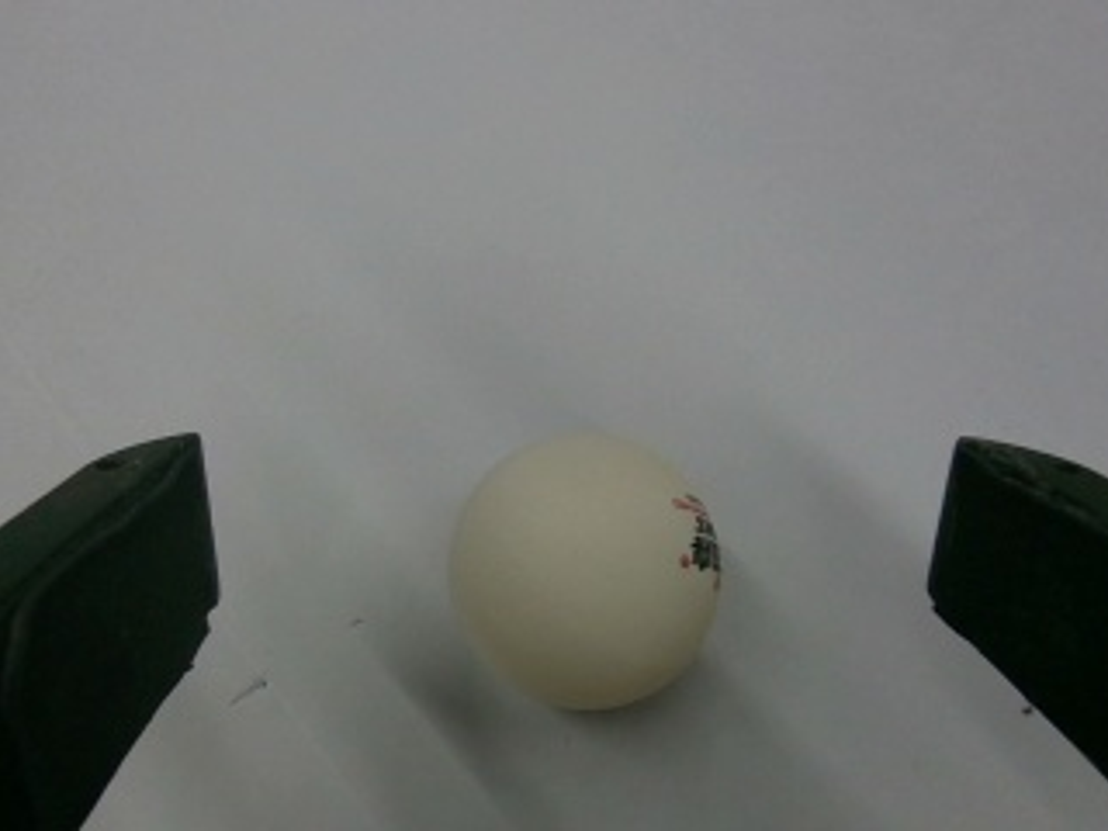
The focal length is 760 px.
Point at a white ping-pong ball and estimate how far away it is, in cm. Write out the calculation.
Location: (590, 573)
Edges: (469, 506), (705, 638)
Apparent size = √((705 - 469)² + (638 - 506)²) = 270 px
Real size ≈ 3.6 cm
Distance = focal length × real size / apparent size = 760 × 3.6 / 270 = 10.1 cm
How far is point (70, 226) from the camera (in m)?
0.157
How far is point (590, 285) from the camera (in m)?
0.158
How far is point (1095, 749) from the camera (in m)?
0.072
